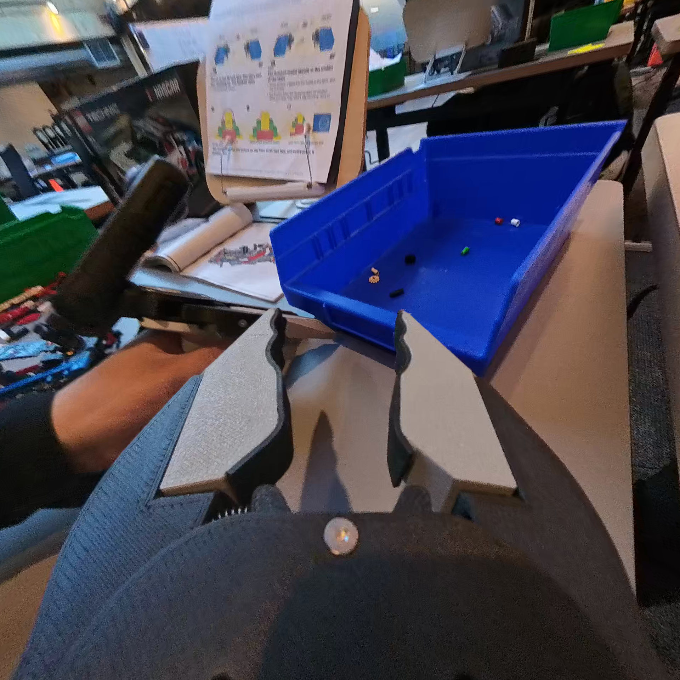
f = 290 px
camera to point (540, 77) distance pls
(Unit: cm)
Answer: 112.0 cm
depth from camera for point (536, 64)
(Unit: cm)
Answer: 104.3 cm
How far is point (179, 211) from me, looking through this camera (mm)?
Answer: 712 mm
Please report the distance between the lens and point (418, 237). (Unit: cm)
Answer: 40.2 cm
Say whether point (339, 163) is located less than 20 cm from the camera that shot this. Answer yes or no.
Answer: No
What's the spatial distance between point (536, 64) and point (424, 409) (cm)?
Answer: 156.9 cm
